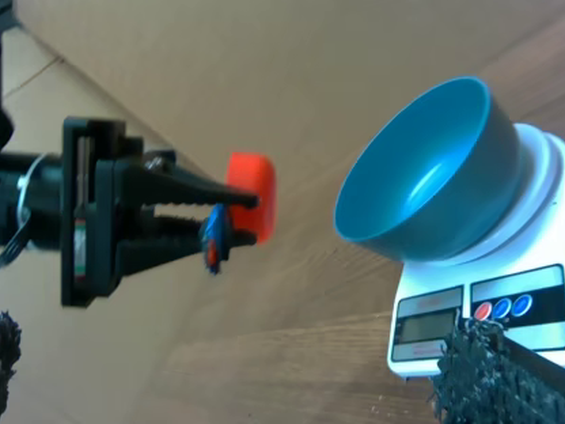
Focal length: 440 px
Counting only the direction the gripper points, the white scale seen at (550, 207) is ahead of the jaw tips by 203 millimetres.
The sideways correction needed to align the end effector with the white scale seen at (550, 207) is 222 millimetres right.
